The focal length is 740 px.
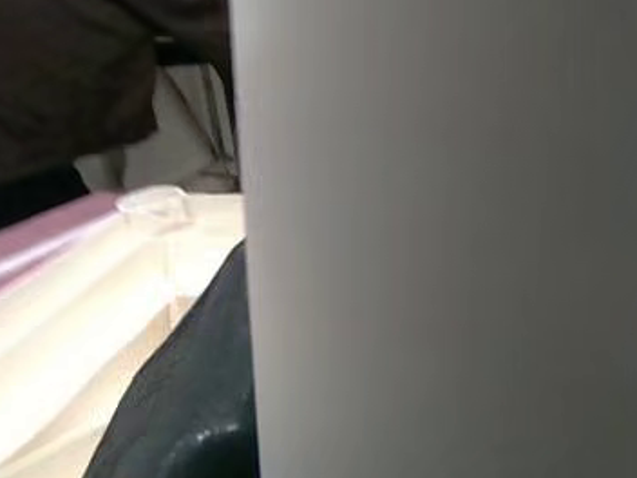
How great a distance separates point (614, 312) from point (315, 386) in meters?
0.02

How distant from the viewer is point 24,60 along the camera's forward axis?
83.6 cm

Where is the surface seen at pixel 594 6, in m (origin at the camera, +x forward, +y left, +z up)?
(0.040, -0.016, 0.014)

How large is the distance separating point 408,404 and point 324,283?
0.036 ft

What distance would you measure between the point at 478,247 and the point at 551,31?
15 millimetres

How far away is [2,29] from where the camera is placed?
81.9 centimetres

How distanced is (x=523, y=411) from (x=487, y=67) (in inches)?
1.01

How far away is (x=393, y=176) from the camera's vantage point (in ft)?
0.16

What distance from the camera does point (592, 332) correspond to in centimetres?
4.9

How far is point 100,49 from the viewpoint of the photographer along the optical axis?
891 mm

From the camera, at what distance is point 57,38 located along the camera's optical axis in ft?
2.80

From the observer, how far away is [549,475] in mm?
56

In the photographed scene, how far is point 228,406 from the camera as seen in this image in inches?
2.58

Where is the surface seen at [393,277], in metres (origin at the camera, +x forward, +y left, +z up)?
(0.052, -0.005, -0.003)

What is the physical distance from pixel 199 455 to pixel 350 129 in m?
0.03

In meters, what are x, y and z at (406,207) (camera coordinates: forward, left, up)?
(0.049, -0.006, 0.002)

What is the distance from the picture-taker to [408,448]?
0.06 meters
